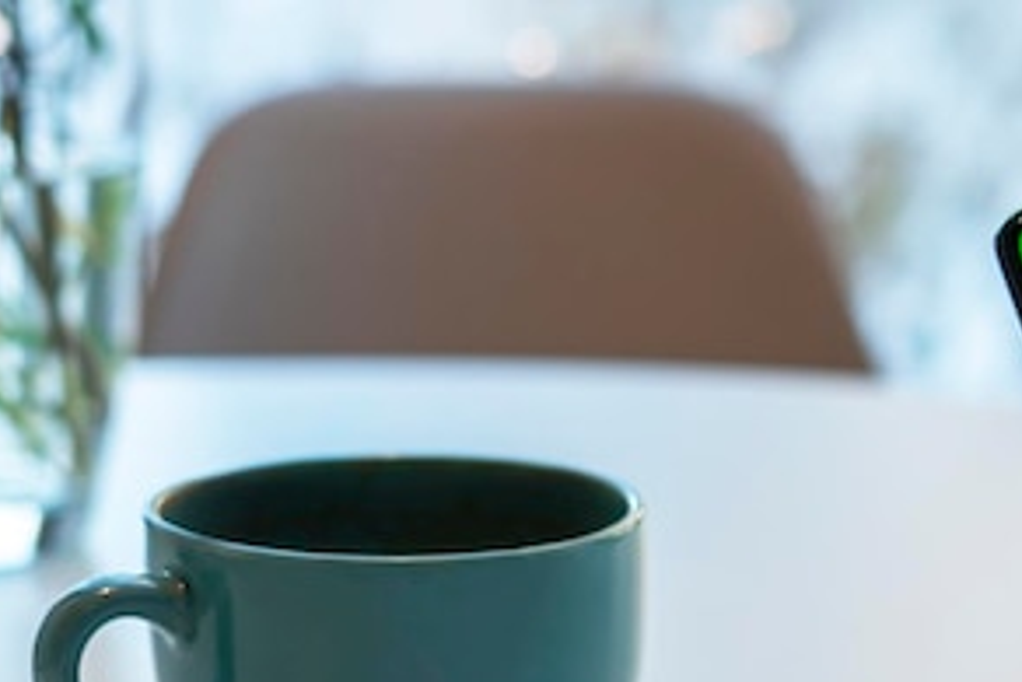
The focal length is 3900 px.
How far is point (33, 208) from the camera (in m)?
1.000
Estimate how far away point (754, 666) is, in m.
1.015
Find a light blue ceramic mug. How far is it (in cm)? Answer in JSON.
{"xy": [376, 669], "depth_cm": 80.2}
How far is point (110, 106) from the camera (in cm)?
102.0
